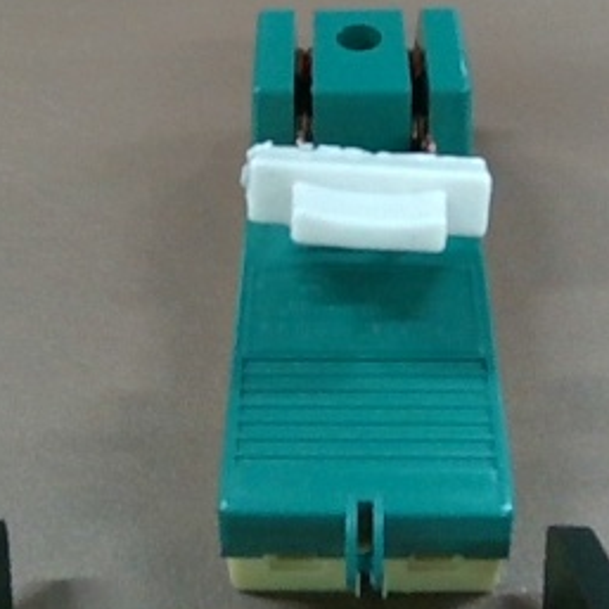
I'm curious how wide the load switch is.
[A] 2.7 cm
[B] 4.2 cm
[C] 6.5 cm
[D] 10.2 cm
[B]
